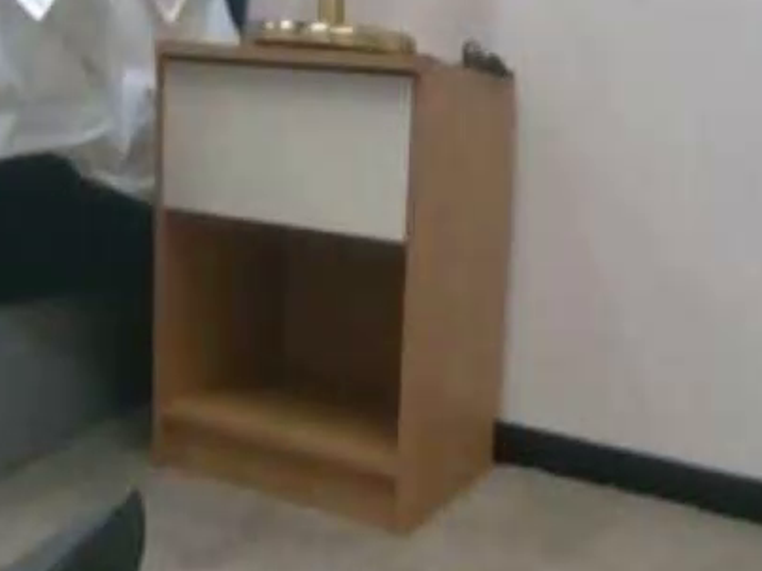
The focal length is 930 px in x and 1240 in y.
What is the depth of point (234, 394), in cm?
136.3
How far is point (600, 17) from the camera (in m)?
1.307
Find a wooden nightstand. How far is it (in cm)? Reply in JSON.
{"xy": [332, 221], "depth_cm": 113.6}
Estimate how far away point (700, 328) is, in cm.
130.0
